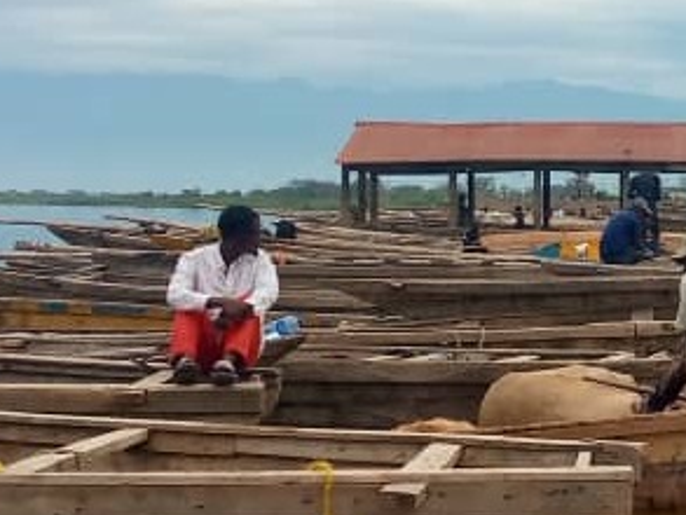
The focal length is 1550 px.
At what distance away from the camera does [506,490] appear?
178 inches

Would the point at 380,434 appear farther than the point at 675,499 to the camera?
No

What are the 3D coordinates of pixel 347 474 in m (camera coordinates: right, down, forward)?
(0.01, 0.63, 4.50)

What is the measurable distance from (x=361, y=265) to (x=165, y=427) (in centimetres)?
1025

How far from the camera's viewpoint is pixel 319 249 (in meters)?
19.3

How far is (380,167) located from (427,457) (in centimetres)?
2414

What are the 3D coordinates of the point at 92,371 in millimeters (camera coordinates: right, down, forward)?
(-1246, 565, 7654)

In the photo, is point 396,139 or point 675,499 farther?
point 396,139

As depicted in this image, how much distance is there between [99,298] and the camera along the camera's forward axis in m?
14.0

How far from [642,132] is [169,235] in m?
11.9

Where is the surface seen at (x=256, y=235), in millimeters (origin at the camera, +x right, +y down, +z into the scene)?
(-423, -108, 7544)

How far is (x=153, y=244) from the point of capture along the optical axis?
21.7 metres

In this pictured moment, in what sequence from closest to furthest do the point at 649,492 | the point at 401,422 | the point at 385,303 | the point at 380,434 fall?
the point at 380,434 < the point at 649,492 < the point at 401,422 < the point at 385,303

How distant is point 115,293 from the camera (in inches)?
549

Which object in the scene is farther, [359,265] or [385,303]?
[359,265]

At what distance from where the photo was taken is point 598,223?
29505 mm

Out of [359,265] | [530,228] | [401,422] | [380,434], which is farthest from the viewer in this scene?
[530,228]

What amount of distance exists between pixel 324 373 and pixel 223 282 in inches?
36.2

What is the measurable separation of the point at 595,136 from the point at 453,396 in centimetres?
2265

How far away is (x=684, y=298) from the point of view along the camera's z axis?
7.18m

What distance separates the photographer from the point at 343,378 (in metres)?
8.25

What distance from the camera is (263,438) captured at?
207 inches

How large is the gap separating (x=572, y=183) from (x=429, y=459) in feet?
149
